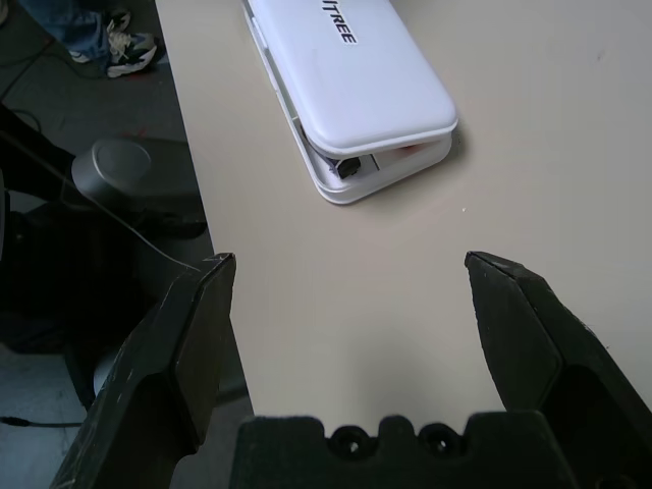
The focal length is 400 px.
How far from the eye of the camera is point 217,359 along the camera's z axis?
103 millimetres

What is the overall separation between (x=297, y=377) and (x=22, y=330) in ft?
1.028

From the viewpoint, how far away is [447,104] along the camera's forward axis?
231mm

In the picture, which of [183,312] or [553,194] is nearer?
[183,312]

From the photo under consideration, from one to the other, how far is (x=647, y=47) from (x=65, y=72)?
175.4 centimetres

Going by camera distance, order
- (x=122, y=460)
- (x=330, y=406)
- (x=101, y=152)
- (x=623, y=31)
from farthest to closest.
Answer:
(x=101, y=152)
(x=623, y=31)
(x=330, y=406)
(x=122, y=460)

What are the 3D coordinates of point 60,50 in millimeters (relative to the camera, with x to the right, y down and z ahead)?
(-989, -739, 1520)

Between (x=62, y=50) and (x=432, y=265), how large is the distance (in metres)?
1.824

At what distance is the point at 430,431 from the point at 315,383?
160 millimetres

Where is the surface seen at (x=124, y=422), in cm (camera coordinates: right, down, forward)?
(-3.3, 3.0, 6.7)

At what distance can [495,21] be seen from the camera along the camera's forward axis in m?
0.259

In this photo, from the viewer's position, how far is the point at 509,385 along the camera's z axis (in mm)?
95

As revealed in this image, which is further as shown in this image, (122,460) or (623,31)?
(623,31)

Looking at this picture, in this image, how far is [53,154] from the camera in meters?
0.827

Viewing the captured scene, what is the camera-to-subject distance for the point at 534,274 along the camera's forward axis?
0.099m

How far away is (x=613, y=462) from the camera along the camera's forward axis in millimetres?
68

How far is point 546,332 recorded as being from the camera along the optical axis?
8.2cm

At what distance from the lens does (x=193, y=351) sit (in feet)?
0.283

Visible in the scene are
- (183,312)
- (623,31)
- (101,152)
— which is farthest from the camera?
(101,152)

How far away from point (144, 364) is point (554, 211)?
0.703ft

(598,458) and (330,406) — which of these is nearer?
(598,458)

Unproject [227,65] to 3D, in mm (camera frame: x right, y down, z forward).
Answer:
(-68, -132, 296)

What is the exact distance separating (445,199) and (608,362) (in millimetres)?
164
